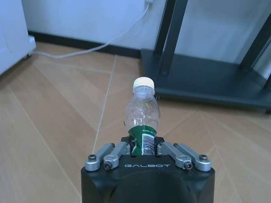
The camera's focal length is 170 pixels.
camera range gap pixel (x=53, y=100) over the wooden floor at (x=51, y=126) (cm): 10.2
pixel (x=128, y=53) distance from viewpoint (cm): 102.2
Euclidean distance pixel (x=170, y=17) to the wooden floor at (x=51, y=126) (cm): 69.6
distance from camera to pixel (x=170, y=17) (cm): 77.8
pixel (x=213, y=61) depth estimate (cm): 98.2
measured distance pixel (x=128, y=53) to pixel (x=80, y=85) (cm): 43.4
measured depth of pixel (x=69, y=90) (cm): 67.0
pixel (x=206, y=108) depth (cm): 72.0
